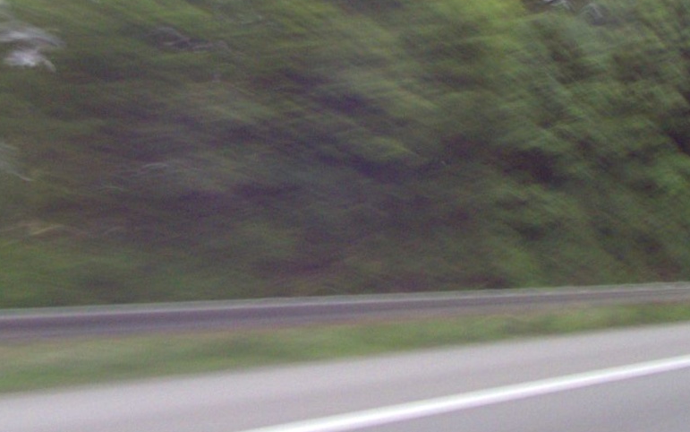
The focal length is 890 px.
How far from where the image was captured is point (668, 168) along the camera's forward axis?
98.3 feet

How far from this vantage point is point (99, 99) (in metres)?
14.6

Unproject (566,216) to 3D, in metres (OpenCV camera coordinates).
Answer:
(5.89, 0.03, 25.40)

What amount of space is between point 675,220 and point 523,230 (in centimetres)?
676

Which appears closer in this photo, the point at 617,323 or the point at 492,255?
the point at 617,323

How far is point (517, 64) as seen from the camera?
2336 cm

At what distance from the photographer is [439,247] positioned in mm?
21694

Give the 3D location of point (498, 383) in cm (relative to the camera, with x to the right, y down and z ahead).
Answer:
(164, 178, 1009)

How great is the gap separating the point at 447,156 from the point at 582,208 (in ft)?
19.6

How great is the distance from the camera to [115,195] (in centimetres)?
1525

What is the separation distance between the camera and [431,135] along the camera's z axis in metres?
20.8

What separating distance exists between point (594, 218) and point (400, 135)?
9983 millimetres

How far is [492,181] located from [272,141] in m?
7.04

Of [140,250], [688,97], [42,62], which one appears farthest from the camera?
[688,97]

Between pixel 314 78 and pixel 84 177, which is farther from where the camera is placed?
pixel 314 78

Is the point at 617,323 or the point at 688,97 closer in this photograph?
the point at 617,323

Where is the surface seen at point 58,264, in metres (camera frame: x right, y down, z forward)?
(-4.63, 0.75, 13.87)

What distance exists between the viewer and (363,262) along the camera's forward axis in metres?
19.6

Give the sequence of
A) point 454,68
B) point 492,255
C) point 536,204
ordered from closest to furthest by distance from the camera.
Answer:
1. point 454,68
2. point 492,255
3. point 536,204

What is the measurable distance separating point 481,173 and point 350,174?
5867 mm

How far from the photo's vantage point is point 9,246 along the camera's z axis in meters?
13.1

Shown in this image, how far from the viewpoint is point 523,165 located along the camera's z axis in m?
26.9

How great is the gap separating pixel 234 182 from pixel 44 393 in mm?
8550
